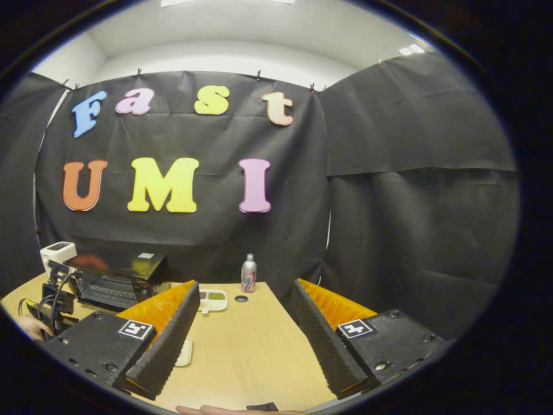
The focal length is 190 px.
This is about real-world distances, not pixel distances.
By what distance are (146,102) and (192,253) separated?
3.129 feet

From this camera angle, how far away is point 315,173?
3.258ft

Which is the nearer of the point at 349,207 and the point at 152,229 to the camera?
the point at 152,229

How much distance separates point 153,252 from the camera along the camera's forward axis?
2.292ft

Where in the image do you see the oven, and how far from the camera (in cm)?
[118,282], 44.1 cm

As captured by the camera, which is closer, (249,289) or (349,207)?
(249,289)

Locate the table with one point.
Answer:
(247,351)

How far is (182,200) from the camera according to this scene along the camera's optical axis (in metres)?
0.760

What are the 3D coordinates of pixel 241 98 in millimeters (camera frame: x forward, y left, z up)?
(863, 164, 706)

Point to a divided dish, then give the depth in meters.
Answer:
(212,300), 0.588 meters

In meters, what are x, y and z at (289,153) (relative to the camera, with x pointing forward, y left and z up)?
(0.931, -0.076, 0.322)

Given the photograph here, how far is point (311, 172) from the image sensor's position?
0.987 metres

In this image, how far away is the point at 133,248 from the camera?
0.654m

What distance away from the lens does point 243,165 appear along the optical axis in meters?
0.851

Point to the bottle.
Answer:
(248, 273)

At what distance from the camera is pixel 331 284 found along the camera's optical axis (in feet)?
3.017

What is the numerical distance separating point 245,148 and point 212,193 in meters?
0.298

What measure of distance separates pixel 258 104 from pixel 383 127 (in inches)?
26.86

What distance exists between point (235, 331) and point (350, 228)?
723mm

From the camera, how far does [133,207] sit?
666 millimetres

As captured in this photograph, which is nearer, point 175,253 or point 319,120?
point 175,253
